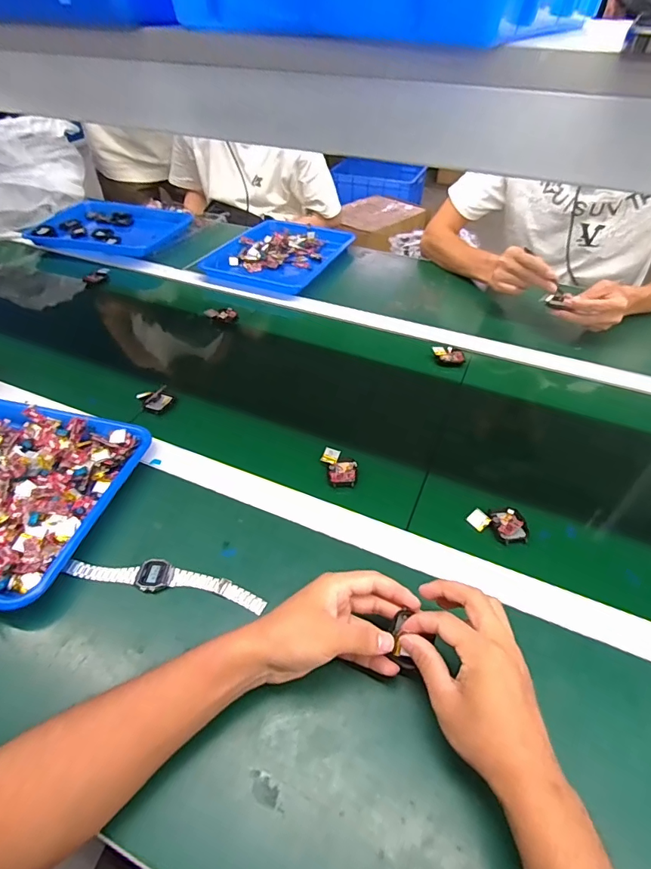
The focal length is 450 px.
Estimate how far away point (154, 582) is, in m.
0.449
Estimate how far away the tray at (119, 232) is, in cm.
111.2
